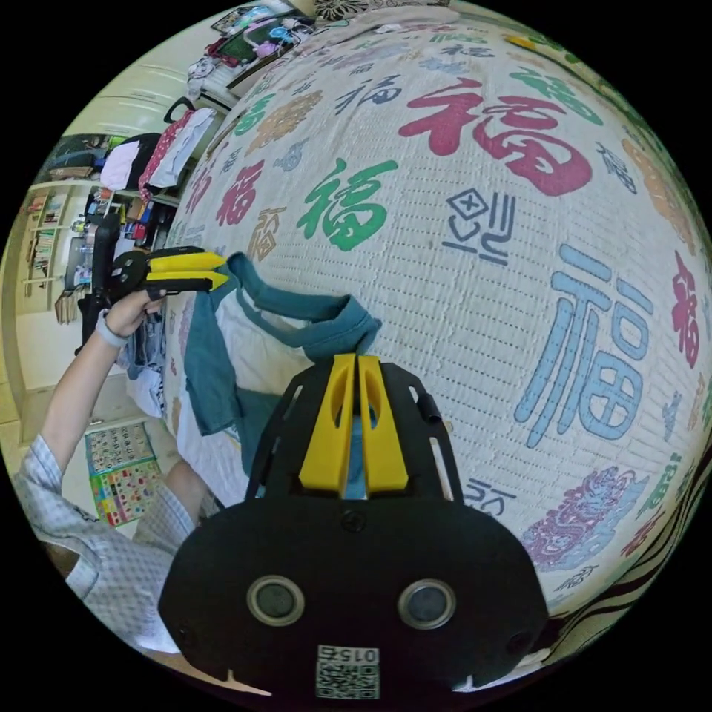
(1) What's the range from the camera to the spot at column 350, row 289 in m?
Solution: Approx. 0.163 m.
(2) Tell which is farther away: the spot at column 224, row 294 or the spot at column 508, row 483.
Solution: The spot at column 224, row 294.
(3) closest to cam between the spot at column 443, row 196 and the spot at column 236, row 403?
Solution: The spot at column 443, row 196.
(4) At what distance from the camera does the spot at column 517, row 254 appear in m?
Solution: Approx. 0.105 m.
(5) Estimate the distance from the camera to the spot at column 469, row 466. Report lengths in m.
Solution: Approx. 0.134 m.
(6) I'm wondering how far the spot at column 469, row 466 is from the spot at column 350, row 289. Report lengths in m.
Solution: Approx. 0.171 m.
(7) What is the Euclidean distance between the spot at column 236, row 403 and the spot at column 443, row 196 in m?
Solution: Approx. 0.326 m.
